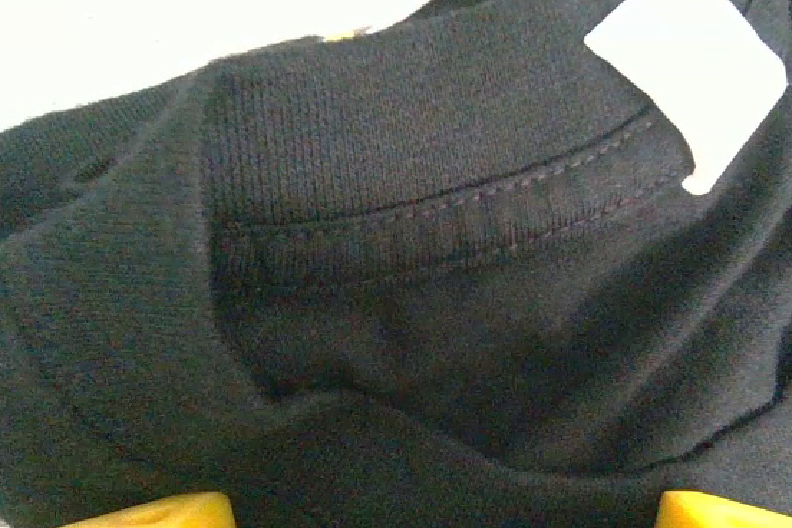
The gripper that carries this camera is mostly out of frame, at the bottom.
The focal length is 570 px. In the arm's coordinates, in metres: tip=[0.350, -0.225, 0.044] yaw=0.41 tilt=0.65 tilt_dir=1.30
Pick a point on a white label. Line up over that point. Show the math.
White label: at (687, 68)
Going straight down, the gripper lands at: (443, 524)
Gap right in the image ≈ 0.025 m
Gap up in the image ≈ 0.069 m
Image right, in the arm's axes = (cos(yaw), sin(yaw)) = (cos(0.41), sin(0.41)) = (0.917, 0.399)
Image up, in the arm's axes = (-sin(yaw), cos(yaw)) = (-0.399, 0.917)
Move = gap right × image right + gap up × image up = 0.025 × (0.917, 0.399) + 0.069 × (-0.399, 0.917) = (-0.005, 0.073) m
New position = tip + move = (0.350, -0.225) + (-0.005, 0.073) = (0.345, -0.152) m
Distance to move = √((-0.005)² + 0.073²) = 0.073 m
Lined up before moving (within 0.02 m)? 0.073 ≥ 0.02, so no
